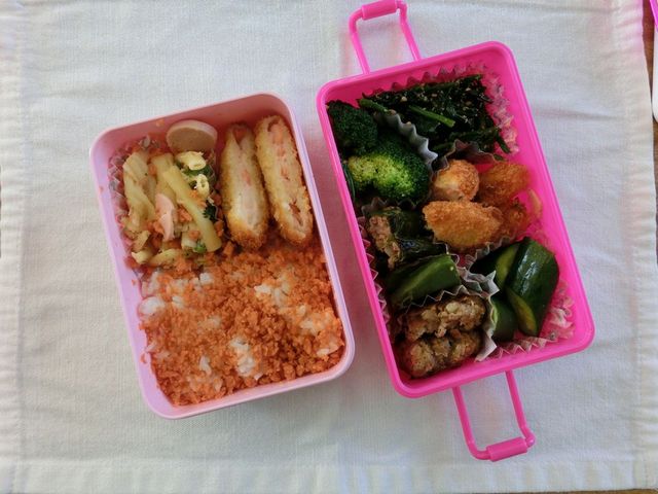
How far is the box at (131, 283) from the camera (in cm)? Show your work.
Opposite edges: (187, 111), (255, 400)
True span ≈ 18.4 cm
Span in pixels = sqrt((255 - 187)^2 + (400 - 111)^2) = 297 px
Focal length ≈ 460 px
Distance = focal length * true span / span in pixels = 460 * 18.4 / 297 = 28.5 cm
